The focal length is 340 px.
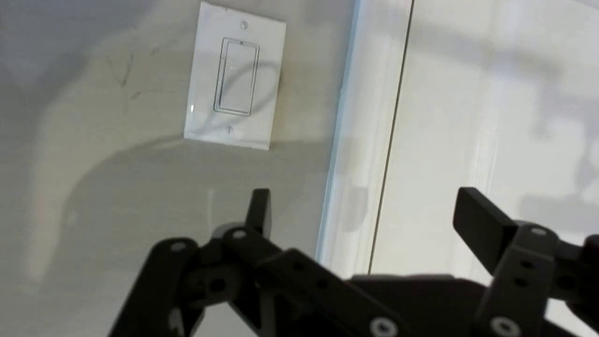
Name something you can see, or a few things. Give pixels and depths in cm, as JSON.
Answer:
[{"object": "door", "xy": [472, 139], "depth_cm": 39.6}, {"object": "wall", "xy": [149, 201], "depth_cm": 31.0}, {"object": "switch", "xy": [237, 76], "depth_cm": 31.4}]

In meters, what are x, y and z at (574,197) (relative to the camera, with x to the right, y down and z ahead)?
(0.352, 0.036, 0.445)

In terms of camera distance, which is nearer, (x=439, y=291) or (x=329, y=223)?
(x=439, y=291)

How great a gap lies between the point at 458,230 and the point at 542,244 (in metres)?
0.050

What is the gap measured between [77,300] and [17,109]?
6.61 inches

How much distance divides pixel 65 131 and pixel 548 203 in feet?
1.753

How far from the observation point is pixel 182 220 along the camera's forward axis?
12.55 inches

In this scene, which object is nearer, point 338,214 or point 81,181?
point 81,181

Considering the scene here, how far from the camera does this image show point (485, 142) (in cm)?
40.1

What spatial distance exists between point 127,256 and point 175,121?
0.128 meters

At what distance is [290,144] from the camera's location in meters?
0.340

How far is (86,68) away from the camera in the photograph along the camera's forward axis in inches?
11.27

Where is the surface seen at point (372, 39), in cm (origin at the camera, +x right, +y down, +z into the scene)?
(7.1, -13.1, 34.6)

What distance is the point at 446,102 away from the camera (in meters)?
0.382

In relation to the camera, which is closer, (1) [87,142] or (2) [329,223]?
(1) [87,142]

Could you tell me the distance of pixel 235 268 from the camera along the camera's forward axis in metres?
0.111

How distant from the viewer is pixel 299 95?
33.8cm

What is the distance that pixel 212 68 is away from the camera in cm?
30.9
